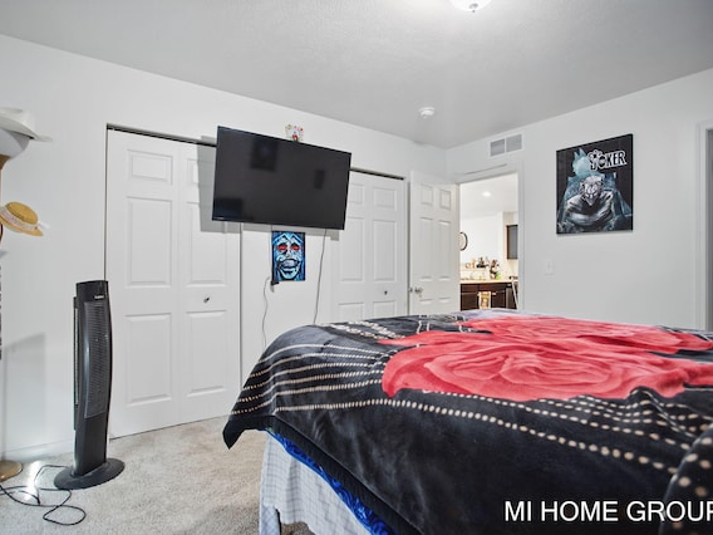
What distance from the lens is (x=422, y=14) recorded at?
2.10 m

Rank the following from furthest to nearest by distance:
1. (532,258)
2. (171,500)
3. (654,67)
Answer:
(532,258) > (654,67) > (171,500)

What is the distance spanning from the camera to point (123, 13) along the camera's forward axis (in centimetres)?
208

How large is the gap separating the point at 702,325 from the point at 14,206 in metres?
4.23

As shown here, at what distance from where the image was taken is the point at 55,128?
240cm

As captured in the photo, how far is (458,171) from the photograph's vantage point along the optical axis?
4375 mm

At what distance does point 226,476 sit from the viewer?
2.10 m

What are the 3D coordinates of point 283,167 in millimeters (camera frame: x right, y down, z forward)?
(-587, -793, 3145)

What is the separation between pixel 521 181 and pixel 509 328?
2643 mm

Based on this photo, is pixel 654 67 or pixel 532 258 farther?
pixel 532 258

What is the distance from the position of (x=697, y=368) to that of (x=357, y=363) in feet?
2.54

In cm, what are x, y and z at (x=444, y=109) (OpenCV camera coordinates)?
(75, -134, 340)

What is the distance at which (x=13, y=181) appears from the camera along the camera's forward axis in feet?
7.45

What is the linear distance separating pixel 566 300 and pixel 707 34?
2005 mm

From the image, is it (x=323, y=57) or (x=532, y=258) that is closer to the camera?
(x=323, y=57)

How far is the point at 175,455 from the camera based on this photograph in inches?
92.6

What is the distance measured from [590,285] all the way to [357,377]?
9.90 ft

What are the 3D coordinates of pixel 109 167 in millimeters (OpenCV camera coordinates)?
(-1647, -665, 2602)

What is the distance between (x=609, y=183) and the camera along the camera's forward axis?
10.6 ft

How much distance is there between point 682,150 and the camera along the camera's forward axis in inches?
114

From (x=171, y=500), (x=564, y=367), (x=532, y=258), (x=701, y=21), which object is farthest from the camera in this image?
(x=532, y=258)

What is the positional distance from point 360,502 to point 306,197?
8.64ft
